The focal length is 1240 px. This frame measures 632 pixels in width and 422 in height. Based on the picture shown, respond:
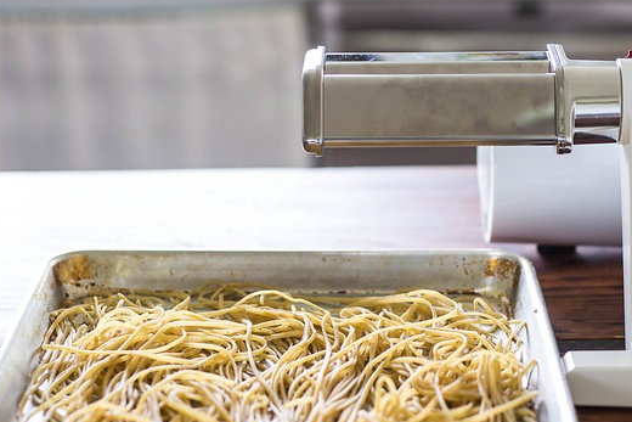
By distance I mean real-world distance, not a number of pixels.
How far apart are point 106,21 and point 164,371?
4.10 ft

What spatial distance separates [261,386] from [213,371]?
1.8 inches

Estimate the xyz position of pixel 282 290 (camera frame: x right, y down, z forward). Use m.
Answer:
(-0.03, 0.06, 1.01)

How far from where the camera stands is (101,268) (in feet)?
3.32

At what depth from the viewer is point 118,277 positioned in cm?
101

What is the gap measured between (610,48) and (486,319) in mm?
1182

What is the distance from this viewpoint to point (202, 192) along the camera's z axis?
1299 millimetres

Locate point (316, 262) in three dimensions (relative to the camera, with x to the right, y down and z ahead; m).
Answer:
(0.00, 0.04, 1.01)

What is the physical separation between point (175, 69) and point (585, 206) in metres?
1.11

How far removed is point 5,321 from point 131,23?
3.63 ft

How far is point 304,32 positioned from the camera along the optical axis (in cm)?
203

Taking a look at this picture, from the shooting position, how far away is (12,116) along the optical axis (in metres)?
2.08

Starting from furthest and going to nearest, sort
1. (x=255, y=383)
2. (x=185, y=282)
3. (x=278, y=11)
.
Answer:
1. (x=278, y=11)
2. (x=185, y=282)
3. (x=255, y=383)

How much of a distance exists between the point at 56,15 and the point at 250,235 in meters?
0.97

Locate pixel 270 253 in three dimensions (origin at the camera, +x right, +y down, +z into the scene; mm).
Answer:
(-37, 35, 1012)

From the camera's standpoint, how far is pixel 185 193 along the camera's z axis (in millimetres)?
1296

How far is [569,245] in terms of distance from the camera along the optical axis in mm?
1110

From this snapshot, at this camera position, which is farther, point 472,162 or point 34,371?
point 472,162

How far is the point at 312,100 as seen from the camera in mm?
874

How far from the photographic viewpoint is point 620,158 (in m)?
1.02

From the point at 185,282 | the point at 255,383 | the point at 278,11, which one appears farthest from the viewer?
the point at 278,11

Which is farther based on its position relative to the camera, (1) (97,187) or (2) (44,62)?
(2) (44,62)

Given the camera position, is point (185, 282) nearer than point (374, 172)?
Yes
